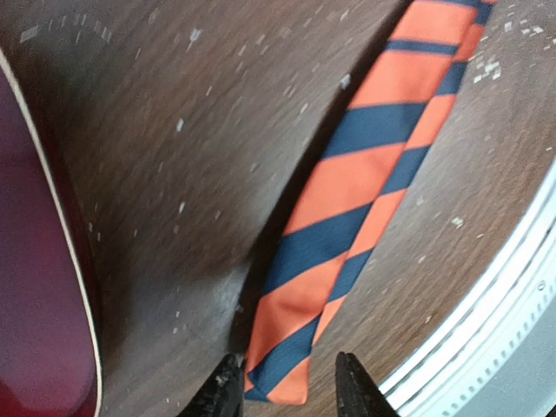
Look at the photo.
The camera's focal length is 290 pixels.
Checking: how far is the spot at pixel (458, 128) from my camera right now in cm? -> 13.8 centimetres
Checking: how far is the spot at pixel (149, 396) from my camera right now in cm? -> 13.9 centimetres
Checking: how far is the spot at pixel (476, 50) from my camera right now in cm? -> 13.0 centimetres
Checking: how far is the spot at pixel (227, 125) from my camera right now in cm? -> 11.5 centimetres
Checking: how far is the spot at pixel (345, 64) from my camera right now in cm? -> 11.8 centimetres
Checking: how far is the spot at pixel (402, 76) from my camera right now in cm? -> 11.6 centimetres
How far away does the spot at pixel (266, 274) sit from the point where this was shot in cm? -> 13.5 centimetres
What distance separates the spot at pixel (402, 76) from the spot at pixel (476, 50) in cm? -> 7.1 centimetres
